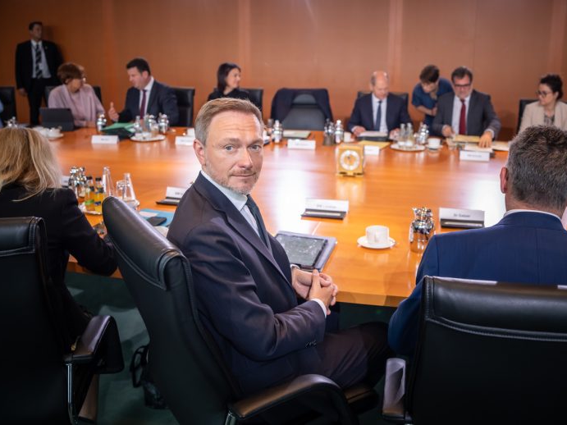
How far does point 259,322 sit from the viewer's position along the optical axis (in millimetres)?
1417

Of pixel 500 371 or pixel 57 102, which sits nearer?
pixel 500 371

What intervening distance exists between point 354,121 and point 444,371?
4.32m

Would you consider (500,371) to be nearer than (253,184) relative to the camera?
Yes

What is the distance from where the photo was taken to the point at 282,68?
25.2 feet

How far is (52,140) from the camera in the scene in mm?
4524

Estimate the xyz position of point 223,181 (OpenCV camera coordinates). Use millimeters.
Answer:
(-182, -93, 1716)

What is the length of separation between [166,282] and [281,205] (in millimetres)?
1690

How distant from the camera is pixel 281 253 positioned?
191 centimetres

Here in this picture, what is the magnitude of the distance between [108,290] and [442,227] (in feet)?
6.63

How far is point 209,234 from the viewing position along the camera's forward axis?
1430 mm

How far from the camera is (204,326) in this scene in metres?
1.34

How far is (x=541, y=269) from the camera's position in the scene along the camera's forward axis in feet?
4.71

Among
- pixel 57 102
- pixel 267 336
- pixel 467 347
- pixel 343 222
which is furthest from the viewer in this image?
pixel 57 102

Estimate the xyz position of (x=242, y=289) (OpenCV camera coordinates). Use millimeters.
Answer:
(-103, 192, 1417)

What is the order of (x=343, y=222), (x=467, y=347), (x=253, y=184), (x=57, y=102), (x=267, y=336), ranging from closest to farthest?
(x=467, y=347) < (x=267, y=336) < (x=253, y=184) < (x=343, y=222) < (x=57, y=102)

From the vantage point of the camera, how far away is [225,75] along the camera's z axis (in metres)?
5.31

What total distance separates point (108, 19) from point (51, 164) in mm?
6878

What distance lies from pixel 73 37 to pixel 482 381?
8.48m

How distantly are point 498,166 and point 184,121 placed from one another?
318 cm

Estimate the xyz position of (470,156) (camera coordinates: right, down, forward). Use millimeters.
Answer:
(1282, -385, 3909)

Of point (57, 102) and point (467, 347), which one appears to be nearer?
point (467, 347)

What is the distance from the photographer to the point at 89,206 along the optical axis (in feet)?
8.77
